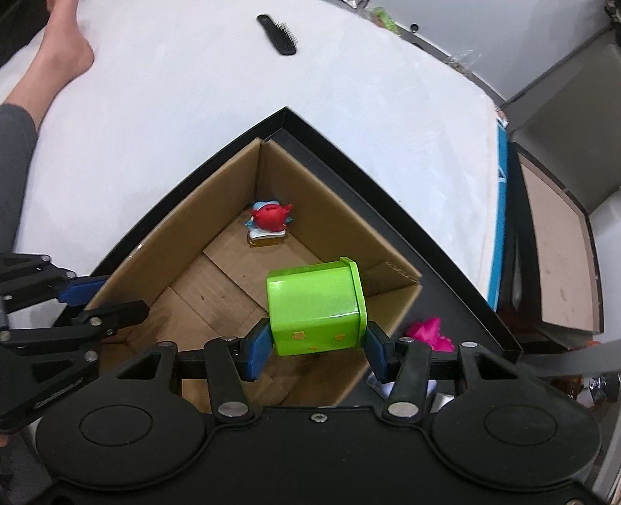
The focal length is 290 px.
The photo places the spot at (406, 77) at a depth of 40 cm.
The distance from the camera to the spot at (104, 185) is 24 cm.
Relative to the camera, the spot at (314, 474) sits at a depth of 4 cm.
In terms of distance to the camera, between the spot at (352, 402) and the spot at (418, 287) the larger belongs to the spot at (352, 402).
